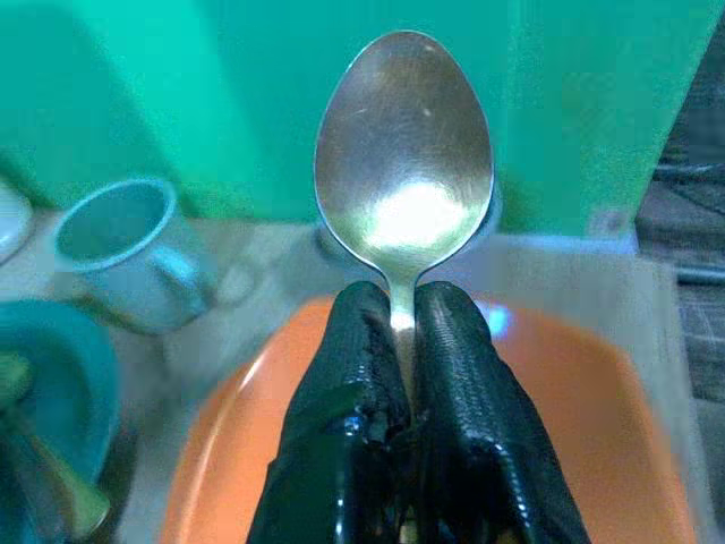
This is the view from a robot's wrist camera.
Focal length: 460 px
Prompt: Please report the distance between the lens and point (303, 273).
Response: 33.3 cm

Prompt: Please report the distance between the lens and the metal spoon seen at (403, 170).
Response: 11.5 cm

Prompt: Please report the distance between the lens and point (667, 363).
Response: 24.9 cm

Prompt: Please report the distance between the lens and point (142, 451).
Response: 25.8 cm

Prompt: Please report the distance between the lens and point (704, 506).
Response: 20.3 cm

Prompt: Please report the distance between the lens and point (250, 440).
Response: 24.0 cm

